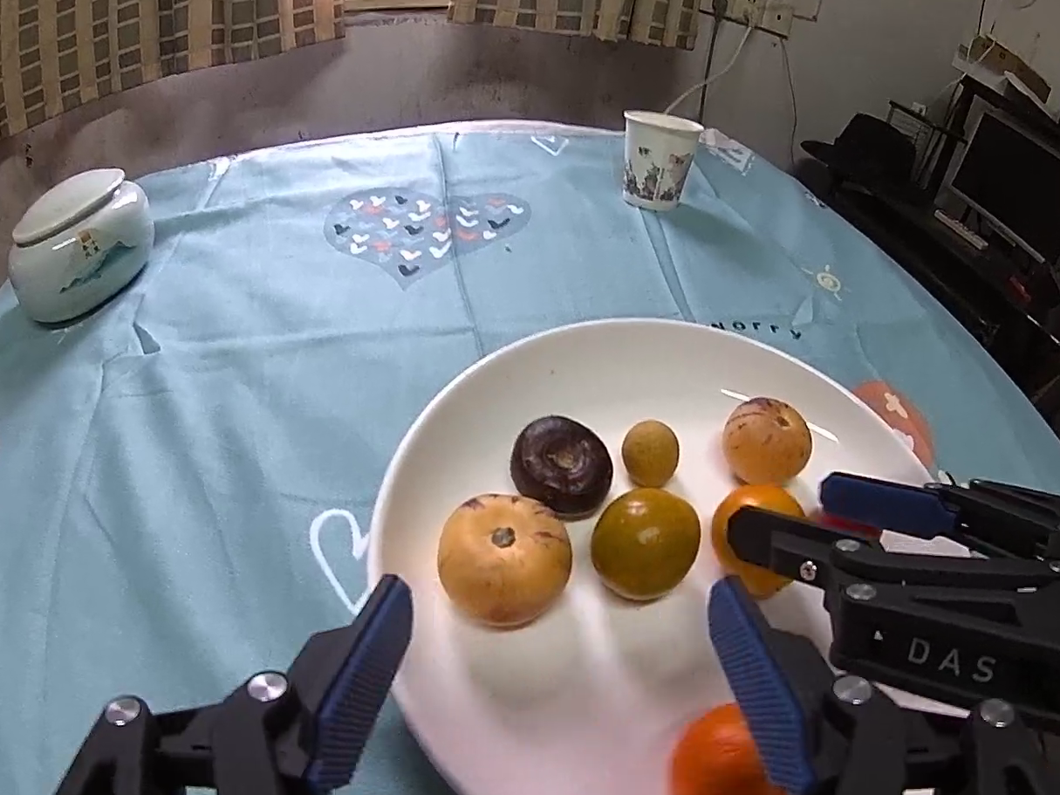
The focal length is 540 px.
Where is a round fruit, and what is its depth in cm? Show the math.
Location: (502, 548)
Edges: (438, 560), (571, 560)
Size in pixels = 571 − 438 = 133 px
True size ≈ 4.4 cm
Distance = focal length × true size ÷ size in pixels = 540 × 4.4 ÷ 133 = 17.9 cm
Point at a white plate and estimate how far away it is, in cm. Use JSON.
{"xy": [556, 721], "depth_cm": 16.2}
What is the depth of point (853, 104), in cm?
103.2
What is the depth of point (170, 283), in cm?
30.5
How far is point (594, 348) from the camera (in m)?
0.257
